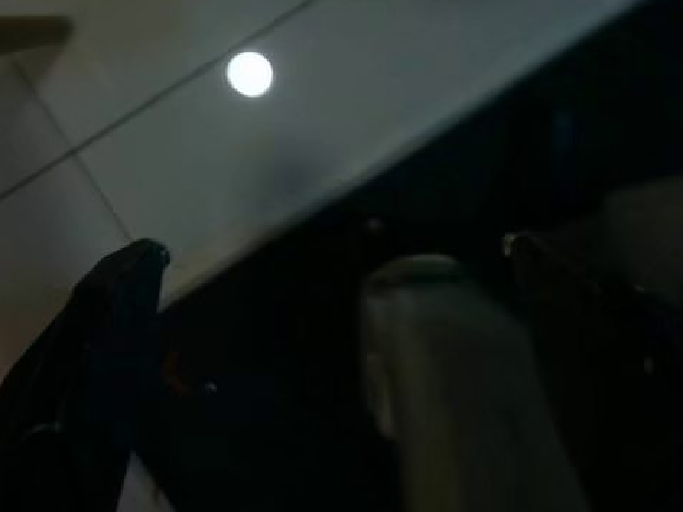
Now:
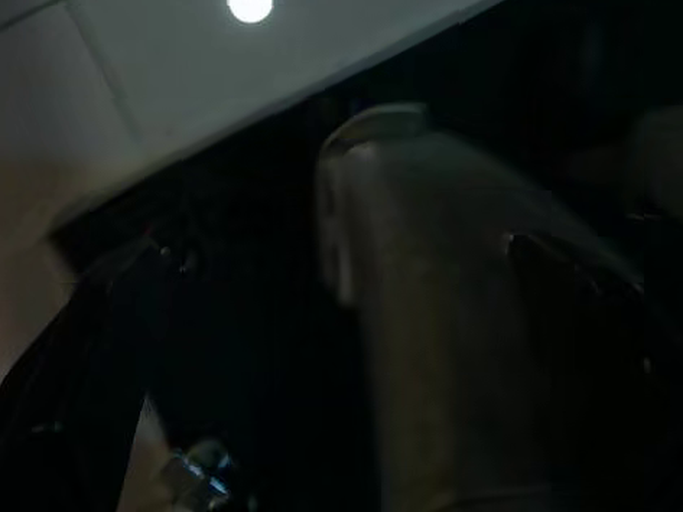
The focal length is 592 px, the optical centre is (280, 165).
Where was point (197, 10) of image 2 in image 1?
[193, 149]
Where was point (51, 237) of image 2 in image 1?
hidden
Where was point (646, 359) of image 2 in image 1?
on the gripper
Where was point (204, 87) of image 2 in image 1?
[208, 220]
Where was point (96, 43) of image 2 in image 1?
[103, 191]
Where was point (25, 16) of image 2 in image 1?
[38, 174]
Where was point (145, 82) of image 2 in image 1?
[152, 222]
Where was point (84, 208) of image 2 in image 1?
hidden
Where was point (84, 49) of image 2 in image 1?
[94, 198]
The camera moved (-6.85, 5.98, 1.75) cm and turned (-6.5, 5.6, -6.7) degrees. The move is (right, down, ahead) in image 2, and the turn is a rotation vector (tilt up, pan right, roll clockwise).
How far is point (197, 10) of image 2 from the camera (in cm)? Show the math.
In image 1: (193, 149)
Lens distortion: small
Without the rotation = (193, 149) rotated by (6.5, -5.6, 6.7) degrees = (138, 67)
Disparity in x = 138 − 197 = -59 px
Pixels from centre = 138 − 280 = -142 px
Depth = (focal length × move right − pixels from centre × move ahead) / disparity = (592 × (-6.85) − (-142) × 1.75) / (-59) = (-4055.2 − (-248.5)) / (-59) = -3806.7 / (-59) = 64.5 cm
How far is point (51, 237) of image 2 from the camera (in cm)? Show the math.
In image 1: hidden, so can't triangulate
Depth ≈ 67.1 cm
